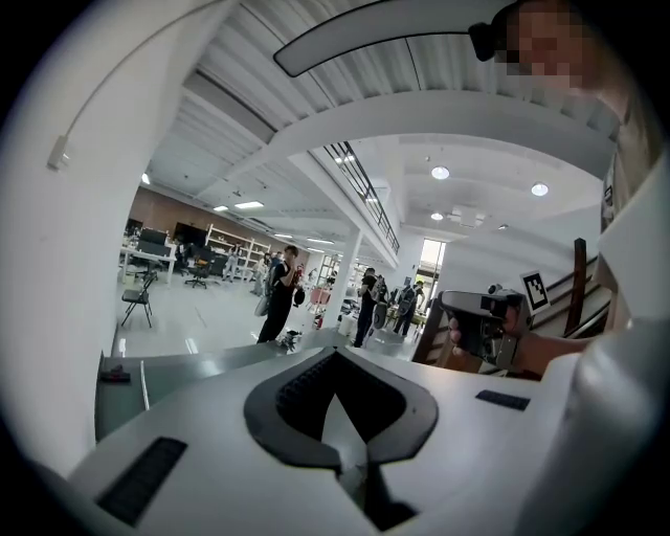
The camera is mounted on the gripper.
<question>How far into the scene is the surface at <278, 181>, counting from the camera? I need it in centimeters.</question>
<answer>Its depth is about 275.2 centimeters.</answer>
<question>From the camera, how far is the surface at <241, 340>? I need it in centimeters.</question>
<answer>It's roughly 237.5 centimeters from the lens.</answer>
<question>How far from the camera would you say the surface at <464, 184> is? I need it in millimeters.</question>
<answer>4444 millimeters from the camera.</answer>
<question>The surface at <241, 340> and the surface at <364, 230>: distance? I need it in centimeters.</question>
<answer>About 351.4 centimeters, straight-line.</answer>
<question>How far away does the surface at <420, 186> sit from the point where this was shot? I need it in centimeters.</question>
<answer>I'd estimate 566.3 centimeters.</answer>
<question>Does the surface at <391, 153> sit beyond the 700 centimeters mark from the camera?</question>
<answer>no</answer>
